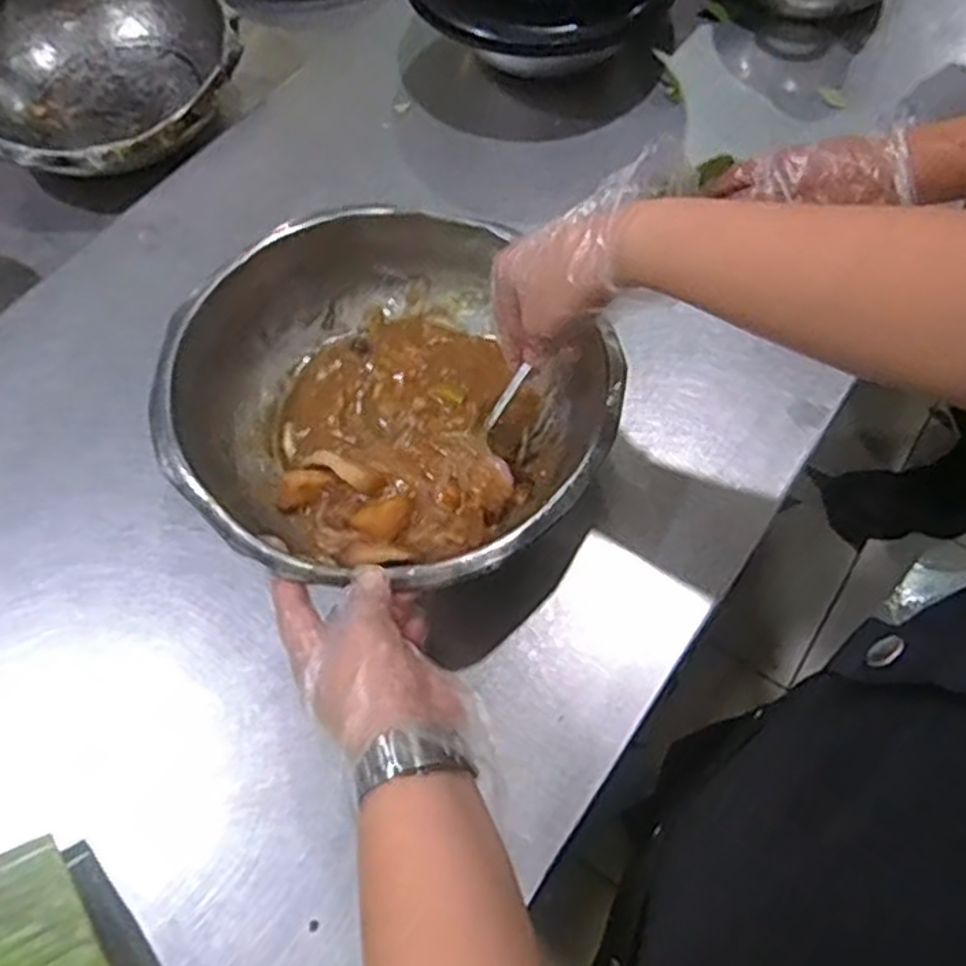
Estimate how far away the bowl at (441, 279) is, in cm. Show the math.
Edges: (148, 399), (623, 399)
Physical size ≈ 32.6 cm
Size in pixels = 623 - 148 = 475 px
Focal length ≈ 830 px
Depth = focal length · physical size / size in pixels = 830 · 32.6 / 475 = 57.0 cm
